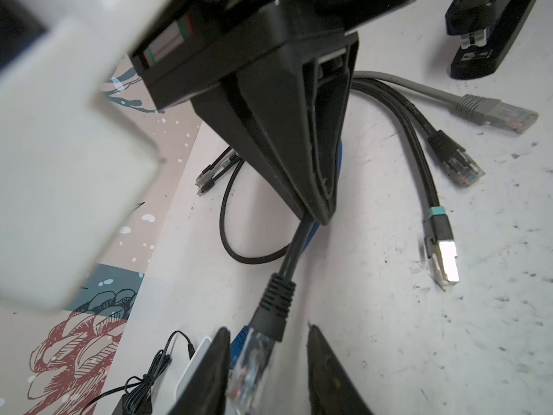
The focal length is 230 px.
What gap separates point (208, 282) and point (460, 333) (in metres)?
0.262

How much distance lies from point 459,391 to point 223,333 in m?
0.127

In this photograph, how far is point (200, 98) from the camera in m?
0.088

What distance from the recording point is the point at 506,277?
131 millimetres

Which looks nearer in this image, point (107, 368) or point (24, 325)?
point (24, 325)

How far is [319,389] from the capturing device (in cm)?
7.3

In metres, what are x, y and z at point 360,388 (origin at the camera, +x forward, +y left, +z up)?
(0.154, -0.053, -0.108)

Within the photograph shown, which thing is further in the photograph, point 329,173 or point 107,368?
point 107,368

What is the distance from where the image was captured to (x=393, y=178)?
19.5 centimetres

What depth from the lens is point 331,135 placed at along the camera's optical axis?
116 mm

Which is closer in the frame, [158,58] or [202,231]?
[158,58]

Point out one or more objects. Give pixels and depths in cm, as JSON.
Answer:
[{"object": "grey plug", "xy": [495, 111], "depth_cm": 15.7}, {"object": "teal-banded metal plug", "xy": [441, 247], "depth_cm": 14.3}, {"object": "black plug", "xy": [456, 158], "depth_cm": 16.0}]

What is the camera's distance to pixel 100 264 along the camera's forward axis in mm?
457

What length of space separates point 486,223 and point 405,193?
0.166 ft

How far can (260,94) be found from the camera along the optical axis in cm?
7.3

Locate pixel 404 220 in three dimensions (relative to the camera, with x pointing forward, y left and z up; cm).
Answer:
(17.6, -9.4, -0.9)

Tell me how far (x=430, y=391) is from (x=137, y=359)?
39.3 centimetres

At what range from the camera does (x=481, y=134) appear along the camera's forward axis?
0.165m
